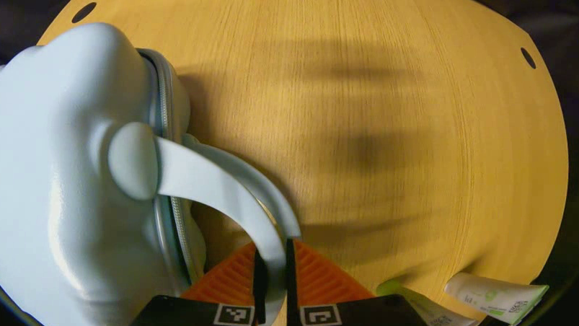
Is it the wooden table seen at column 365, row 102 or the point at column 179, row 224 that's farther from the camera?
The wooden table seen at column 365, row 102.
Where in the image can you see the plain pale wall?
I don't see any plain pale wall in this image.
